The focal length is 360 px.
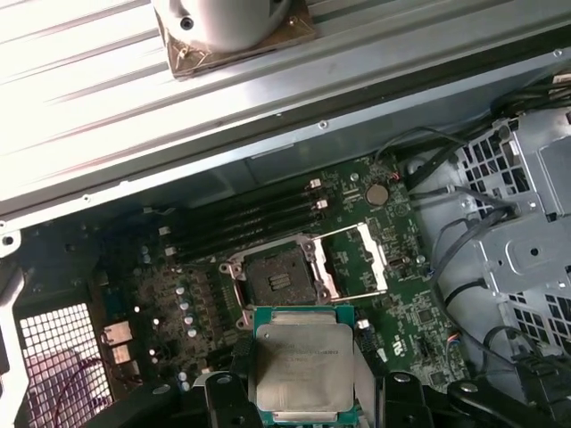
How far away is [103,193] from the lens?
19.5 centimetres

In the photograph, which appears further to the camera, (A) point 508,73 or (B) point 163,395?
(A) point 508,73

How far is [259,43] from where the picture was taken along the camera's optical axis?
370mm

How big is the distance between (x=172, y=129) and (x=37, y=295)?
0.206 metres

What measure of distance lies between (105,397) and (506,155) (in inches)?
14.99

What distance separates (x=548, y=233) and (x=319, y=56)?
269 mm

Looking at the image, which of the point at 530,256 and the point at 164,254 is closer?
the point at 530,256

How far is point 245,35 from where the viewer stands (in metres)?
0.353

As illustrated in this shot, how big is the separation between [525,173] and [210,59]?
31.1cm

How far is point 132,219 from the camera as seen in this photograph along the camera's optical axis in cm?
31.3

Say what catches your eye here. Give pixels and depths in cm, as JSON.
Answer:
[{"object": "cpu", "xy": [302, 361], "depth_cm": 15.5}]

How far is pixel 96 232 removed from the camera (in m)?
0.296

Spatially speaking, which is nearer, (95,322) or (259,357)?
(259,357)

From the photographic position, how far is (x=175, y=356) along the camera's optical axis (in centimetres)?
33.3

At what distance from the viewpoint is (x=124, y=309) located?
33.3 cm

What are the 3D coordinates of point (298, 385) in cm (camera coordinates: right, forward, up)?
(0.7, 15.4, -7.3)

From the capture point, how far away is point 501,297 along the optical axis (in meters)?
0.342

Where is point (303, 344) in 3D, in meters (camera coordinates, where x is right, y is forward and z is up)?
(0.009, 0.156, -0.056)
